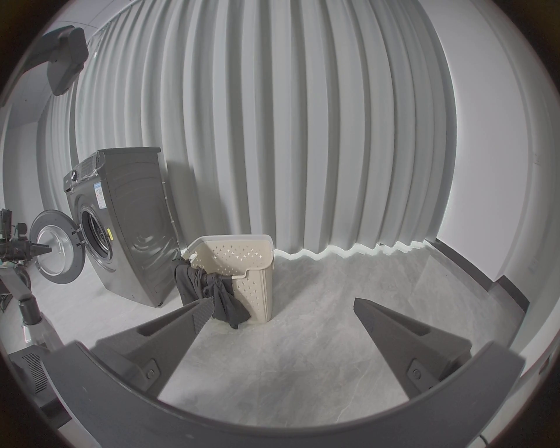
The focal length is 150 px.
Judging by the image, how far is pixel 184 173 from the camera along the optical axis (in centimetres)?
92.5

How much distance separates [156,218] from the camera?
699mm

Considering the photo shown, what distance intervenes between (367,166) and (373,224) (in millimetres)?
435

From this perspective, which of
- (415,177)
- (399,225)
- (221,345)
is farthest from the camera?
(399,225)

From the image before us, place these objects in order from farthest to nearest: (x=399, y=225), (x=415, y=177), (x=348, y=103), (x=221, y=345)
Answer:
(x=399, y=225) → (x=415, y=177) → (x=348, y=103) → (x=221, y=345)

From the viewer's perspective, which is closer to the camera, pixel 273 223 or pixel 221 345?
pixel 221 345

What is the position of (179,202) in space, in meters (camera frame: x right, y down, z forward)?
(-0.728, -0.149, 0.963)

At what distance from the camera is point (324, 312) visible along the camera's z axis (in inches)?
26.65

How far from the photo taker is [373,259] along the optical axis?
1037 millimetres

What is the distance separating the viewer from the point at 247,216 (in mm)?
1058

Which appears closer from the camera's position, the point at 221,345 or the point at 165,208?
the point at 221,345

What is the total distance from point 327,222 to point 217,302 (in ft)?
2.796

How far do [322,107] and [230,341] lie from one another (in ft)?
4.268

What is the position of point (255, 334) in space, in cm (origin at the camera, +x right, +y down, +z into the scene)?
(-11.4, 49.6, 58.1)

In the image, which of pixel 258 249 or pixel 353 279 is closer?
pixel 258 249

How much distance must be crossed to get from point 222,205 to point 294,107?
0.797m

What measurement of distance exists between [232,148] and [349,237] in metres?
1.011

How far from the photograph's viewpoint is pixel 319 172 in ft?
2.979

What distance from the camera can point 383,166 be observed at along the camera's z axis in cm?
85.8

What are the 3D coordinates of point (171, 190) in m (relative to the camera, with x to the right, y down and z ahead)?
(-0.761, -0.228, 0.903)

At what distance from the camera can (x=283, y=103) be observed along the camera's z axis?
29.33 inches

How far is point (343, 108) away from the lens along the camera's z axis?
0.770 metres

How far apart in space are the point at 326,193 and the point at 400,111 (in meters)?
0.806
